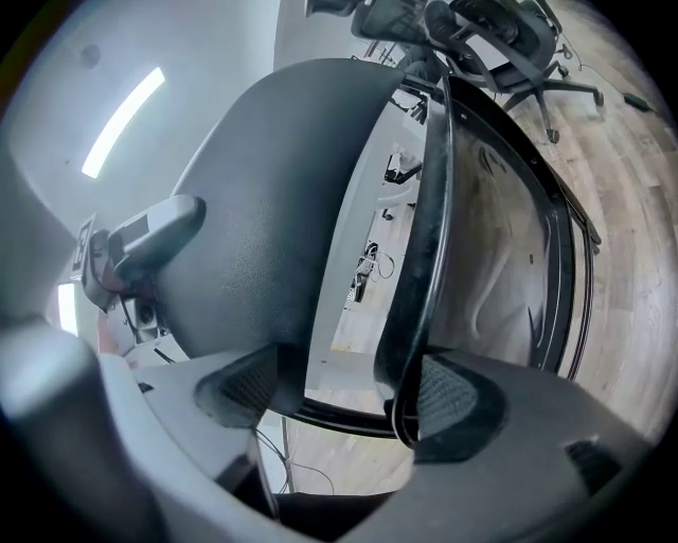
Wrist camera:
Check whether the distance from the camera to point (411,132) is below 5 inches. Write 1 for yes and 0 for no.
0
